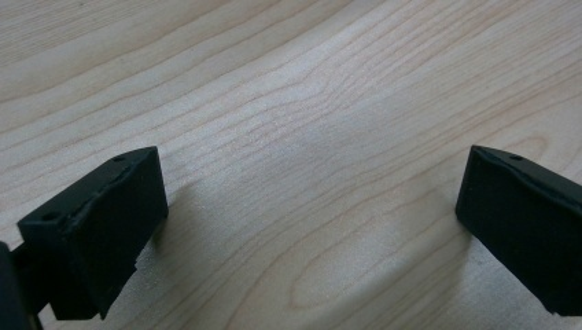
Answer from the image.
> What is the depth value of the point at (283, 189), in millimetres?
Approx. 101 mm.
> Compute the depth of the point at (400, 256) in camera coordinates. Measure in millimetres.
Approx. 92 mm.
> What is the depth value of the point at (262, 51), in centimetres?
Approx. 12.2 cm.
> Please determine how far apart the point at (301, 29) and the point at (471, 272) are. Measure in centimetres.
Approx. 11.0 cm.
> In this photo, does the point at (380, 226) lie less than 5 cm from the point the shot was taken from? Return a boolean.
False
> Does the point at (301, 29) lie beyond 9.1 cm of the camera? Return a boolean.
True
